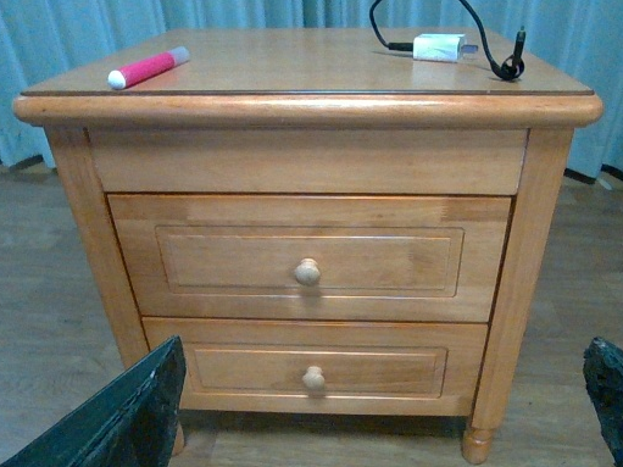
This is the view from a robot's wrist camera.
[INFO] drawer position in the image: (407, 261)
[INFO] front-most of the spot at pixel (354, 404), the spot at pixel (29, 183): the spot at pixel (354, 404)
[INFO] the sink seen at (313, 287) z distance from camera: no sink in view
